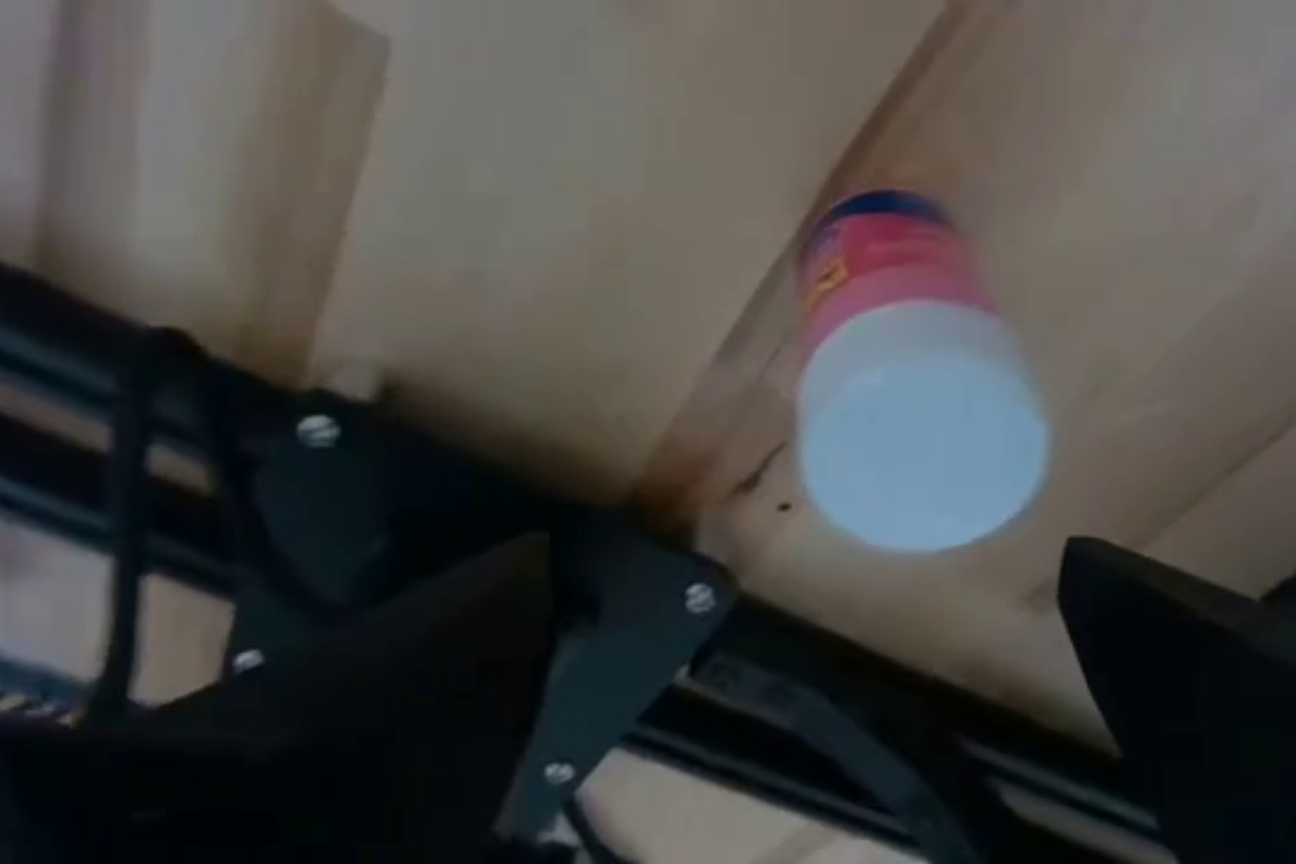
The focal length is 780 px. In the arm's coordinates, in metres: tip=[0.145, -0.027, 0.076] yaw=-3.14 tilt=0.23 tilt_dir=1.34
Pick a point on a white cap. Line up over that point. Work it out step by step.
White cap: pixel (920, 380)
Spot straight below the gripper: (816, 495)
Offset right in the image: about 0.014 m
Offset up in the image: about 0.021 m
Image right, in the arm's axes = (cos(yaw), sin(yaw)) = (cos(-3.14), sin(-3.14)) = (-1.000, -0.002)
Image up, in the arm's axes = (-sin(yaw), cos(yaw)) = (0.002, -1.000)
Move = offset right * image right + offset up * image up = 0.014 * (-1.000, -0.002) + 0.021 * (0.002, -1.000) = (-0.014, -0.021) m
Target = tip + move = (0.145, -0.027) + (-0.014, -0.021) = (0.131, -0.048) m
Length of the move = sqrt((-0.014)^2 + (-0.021)^2) = 0.025 m
Lined up before the move (within 0.02 m)? 0.025 >= 0.02, so no
